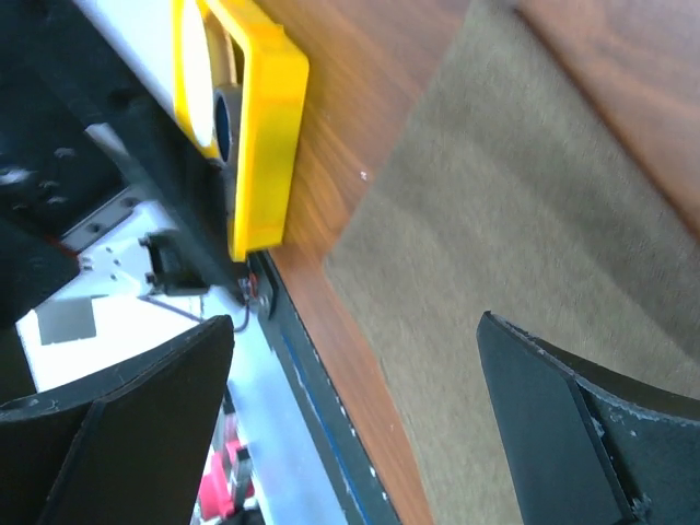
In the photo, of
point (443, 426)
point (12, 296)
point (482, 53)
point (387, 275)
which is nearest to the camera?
point (12, 296)

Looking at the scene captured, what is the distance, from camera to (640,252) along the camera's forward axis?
165mm

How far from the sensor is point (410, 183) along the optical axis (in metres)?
0.283

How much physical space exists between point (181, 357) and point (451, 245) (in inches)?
7.29

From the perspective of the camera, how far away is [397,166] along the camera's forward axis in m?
0.294

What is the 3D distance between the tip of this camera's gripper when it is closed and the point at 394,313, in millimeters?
180

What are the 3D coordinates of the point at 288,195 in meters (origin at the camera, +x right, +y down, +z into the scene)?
(-0.078, -0.082, 0.475)

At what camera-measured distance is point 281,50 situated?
0.364 m

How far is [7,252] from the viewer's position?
0.587ft

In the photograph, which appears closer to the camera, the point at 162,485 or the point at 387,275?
the point at 162,485

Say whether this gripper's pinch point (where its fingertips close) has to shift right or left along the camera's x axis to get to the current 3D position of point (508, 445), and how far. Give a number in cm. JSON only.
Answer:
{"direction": "right", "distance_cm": 4.4}

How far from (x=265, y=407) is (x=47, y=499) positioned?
0.683 m

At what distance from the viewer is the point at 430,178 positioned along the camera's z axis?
26.5cm

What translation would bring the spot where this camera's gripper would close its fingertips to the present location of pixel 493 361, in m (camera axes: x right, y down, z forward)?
(0.043, 0.011, -0.016)

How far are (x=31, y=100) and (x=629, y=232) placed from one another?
0.753ft

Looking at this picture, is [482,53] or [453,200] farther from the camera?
[453,200]

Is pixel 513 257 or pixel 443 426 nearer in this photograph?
pixel 513 257

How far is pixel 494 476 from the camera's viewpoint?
0.257 meters

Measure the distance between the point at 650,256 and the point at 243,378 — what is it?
771mm

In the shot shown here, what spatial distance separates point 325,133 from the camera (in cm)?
38.1

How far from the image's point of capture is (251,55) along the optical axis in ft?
1.126

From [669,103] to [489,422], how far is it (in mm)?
184

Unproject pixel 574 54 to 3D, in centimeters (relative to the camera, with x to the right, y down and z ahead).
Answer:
(8.9, -8.9, 17.6)

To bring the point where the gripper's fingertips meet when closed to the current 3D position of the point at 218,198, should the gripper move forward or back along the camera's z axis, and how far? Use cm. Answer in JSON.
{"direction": "forward", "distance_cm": 4.5}

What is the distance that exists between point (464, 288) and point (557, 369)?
0.533 ft

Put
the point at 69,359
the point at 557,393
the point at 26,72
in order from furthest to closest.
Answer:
the point at 69,359 → the point at 26,72 → the point at 557,393

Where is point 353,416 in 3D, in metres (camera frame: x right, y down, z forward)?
(-0.005, 0.146, 0.426)
